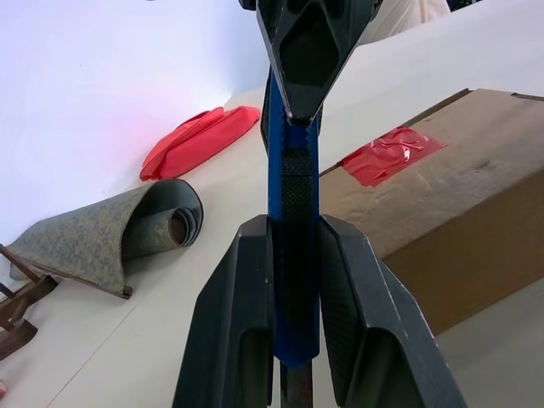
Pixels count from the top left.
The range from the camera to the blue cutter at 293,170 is 3.5 in.
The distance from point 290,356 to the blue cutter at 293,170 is 2.0 in.
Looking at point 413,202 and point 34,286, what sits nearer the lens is point 413,202.
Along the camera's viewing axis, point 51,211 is 23.1 in out.
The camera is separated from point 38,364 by 12.6 in.
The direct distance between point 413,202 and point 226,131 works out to 20.3 in.
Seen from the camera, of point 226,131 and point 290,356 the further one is point 226,131.
